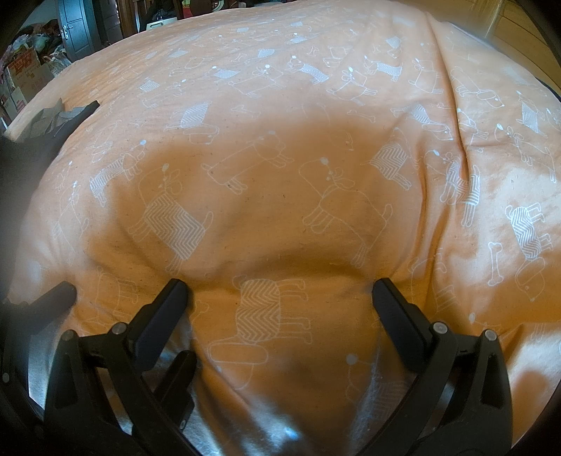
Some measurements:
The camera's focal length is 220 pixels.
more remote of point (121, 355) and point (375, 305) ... Point (375, 305)
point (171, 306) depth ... 9.3 centimeters
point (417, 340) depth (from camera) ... 6.1 centimeters
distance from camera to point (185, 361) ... 8.8 centimeters
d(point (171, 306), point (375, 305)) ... 10.6 centimeters
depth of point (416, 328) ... 6.4 centimeters
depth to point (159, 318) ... 8.1 centimeters
